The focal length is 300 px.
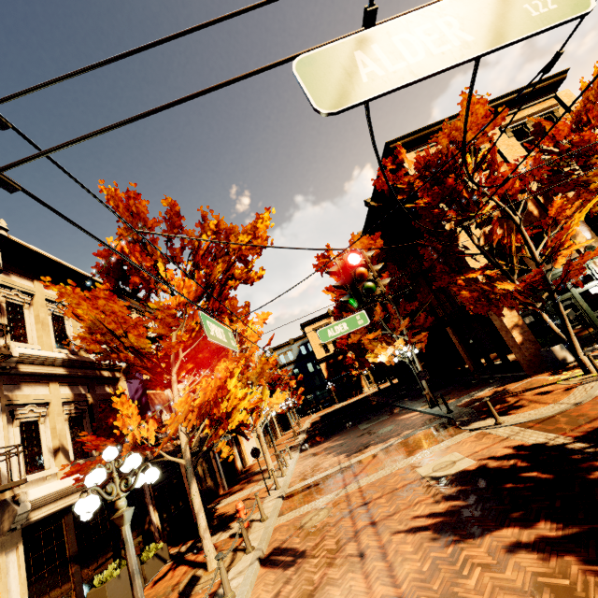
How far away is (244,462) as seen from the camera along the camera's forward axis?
24.2 m

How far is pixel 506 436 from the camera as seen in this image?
28.3 ft

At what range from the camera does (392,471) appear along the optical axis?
387 inches

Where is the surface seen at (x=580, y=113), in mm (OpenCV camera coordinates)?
(12042, -7928, 12781)

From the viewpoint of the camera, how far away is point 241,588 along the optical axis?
6531mm

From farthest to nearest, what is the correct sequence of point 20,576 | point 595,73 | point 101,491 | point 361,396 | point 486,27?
point 361,396, point 595,73, point 20,576, point 101,491, point 486,27

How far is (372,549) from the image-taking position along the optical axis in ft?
20.1

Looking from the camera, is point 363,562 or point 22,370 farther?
point 22,370

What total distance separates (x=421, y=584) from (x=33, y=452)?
385 inches

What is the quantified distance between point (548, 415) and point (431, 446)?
3693 millimetres

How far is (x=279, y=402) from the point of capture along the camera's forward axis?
1667 cm

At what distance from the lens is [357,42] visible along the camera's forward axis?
69.1 inches

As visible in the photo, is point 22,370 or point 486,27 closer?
point 486,27

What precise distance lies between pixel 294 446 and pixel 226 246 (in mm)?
18993

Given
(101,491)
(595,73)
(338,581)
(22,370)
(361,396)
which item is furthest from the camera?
(361,396)

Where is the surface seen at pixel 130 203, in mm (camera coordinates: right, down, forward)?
(-5570, -3163, 9875)

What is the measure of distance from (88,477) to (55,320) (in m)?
7.97

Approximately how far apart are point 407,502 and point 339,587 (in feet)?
9.16

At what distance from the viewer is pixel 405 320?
605 inches

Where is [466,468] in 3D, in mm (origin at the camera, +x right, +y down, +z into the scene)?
(4385, 4433, 7816)

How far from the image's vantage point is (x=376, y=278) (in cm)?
513

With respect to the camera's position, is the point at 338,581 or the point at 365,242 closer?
the point at 338,581

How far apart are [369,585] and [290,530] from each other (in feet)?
14.4
